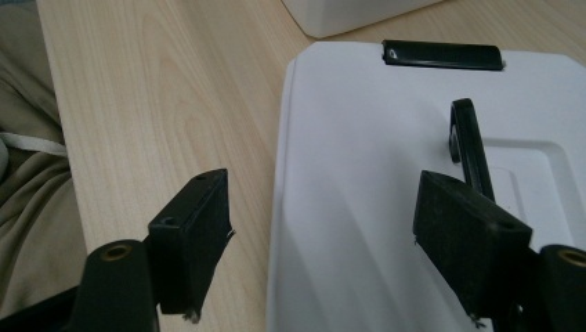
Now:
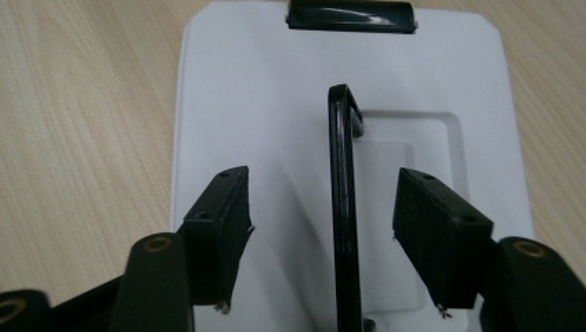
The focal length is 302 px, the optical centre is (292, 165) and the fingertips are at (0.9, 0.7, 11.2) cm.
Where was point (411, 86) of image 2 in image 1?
[506, 117]
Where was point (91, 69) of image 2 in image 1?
[199, 99]
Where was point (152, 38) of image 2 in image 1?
[253, 75]
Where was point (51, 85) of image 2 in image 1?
[164, 111]
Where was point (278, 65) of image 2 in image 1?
[377, 96]
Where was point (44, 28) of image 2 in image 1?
[164, 66]
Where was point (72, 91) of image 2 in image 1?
[181, 117]
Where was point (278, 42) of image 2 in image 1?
[376, 76]
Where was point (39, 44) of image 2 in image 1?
[158, 79]
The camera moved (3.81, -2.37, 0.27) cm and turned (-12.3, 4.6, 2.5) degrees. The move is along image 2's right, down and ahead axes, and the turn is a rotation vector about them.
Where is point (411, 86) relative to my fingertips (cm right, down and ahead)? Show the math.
In image 1: (506, 117)
Lens distortion: small
Corrected for the turn = (506, 117) rotated by (12.3, -4.6, -2.5) degrees = (479, 42)
Disparity in x = 479 − 411 = 68 px
Pixels from centre = 479 − 292 = 187 px
Depth = (focal length × move right − pixels from centre × move ahead) ÷ disparity = (302 × 3.81 − 187 × 0.27) ÷ 68 = (1150.62 − 50.49) ÷ 68 = 1100.13 ÷ 68 = 16.2 cm
Right of the camera = (x − centre x) × depth ÷ focal length = (411 − 292) × 16.2 ÷ 302 = 6.4 cm
Down from the camera = (y − centre y) × depth ÷ focal length = (86 − 165) × 16.2 ÷ 302 = -4.2 cm
From the fingertips = (right, down, depth) − fingertips = (6.4, -4.2, 16.2) − (0.9, 0.7, 11.2) = (5.5, -4.9, 5.0) cm
Would the fingertips close on that exact spot? no
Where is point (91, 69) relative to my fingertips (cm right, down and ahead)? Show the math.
In image 1: (199, 99)
Lens distortion: small
Corrected for the turn = (199, 99) rotated by (12.3, -4.6, -2.5) degrees = (159, 29)
Disparity in x = 159 − 91 = 68 px
Pixels from centre = 159 − 292 = -133 px
Depth = (focal length × move right − pixels from centre × move ahead) ÷ disparity = (302 × 3.81 − (-133) × 0.27) ÷ 68 = (1150.62 − (-35.91)) ÷ 68 = 1186.53 ÷ 68 = 17.4 cm
Right of the camera ≈ -11.7 cm
Down from the camera ≈ -5.6 cm
From the fingertips = (right, down, depth) − fingertips = (-11.7, -5.6, 17.4) − (0.9, 0.7, 11.2) = (-12.6, -6.3, 6.2) cm
Would the fingertips close on that exact spot? no
